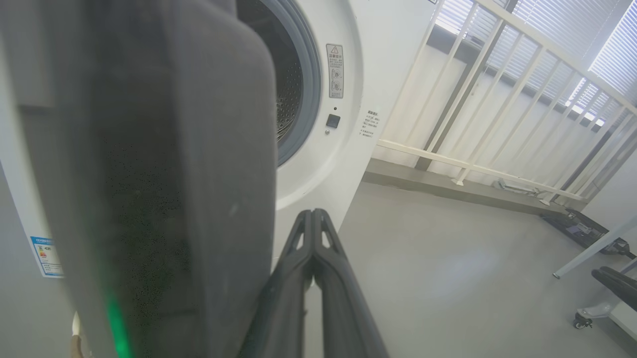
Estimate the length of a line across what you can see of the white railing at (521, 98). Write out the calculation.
Real size ~ 82.9 cm
Opposite edges: (485, 174), (550, 40)
Apparent size = sqrt((550 - 485)**2 + (174 - 40)**2) = 149 px
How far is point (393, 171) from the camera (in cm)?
153.7
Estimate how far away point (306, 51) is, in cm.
37.2
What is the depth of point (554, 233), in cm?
162.5
